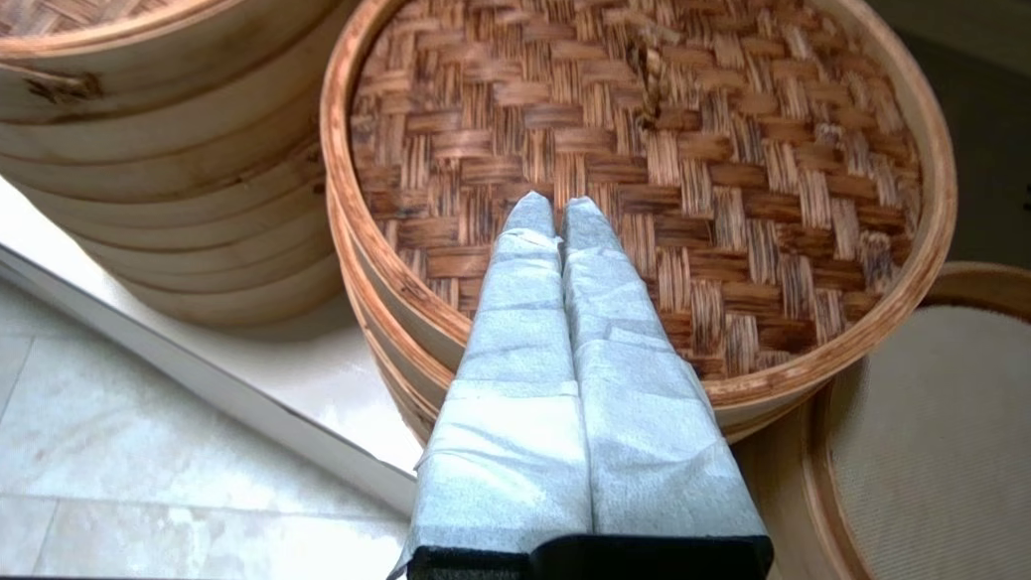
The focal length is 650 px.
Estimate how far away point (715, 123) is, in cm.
27.8
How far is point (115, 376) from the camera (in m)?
1.52
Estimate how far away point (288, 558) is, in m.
1.33
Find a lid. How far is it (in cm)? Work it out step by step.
Position in the image: (658, 130)
Endpoints: (327, 170), (955, 174)
Apparent size = √((955 − 327)² + (174 − 170)²) = 628 px
Real size ≈ 26.1 cm
Depth = focal length × real size ÷ apparent size = 650 × 26.1 ÷ 628 = 27.0 cm
